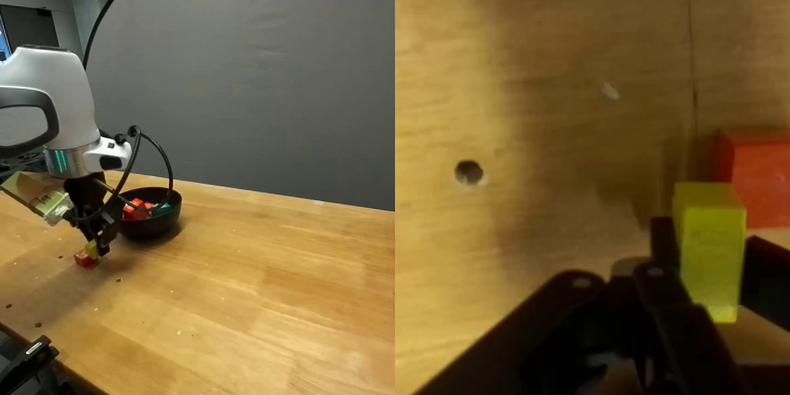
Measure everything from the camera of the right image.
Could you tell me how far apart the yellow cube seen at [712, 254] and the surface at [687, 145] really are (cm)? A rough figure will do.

In the real scene, the yellow cube seen at [712, 254] and the surface at [687, 145] are separated by 5 cm, point to point.

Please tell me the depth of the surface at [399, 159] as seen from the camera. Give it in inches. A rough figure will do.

From the lens, the surface at [399, 159] is about 7 in away.

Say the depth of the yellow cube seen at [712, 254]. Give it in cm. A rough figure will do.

The yellow cube seen at [712, 254] appears at a camera distance of 14 cm.

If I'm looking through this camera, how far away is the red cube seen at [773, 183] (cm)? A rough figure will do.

From the viewpoint of this photo, the red cube seen at [773, 183] is 16 cm away.

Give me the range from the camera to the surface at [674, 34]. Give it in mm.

From the lens, the surface at [674, 34] is about 155 mm away.

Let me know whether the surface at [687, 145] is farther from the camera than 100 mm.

yes

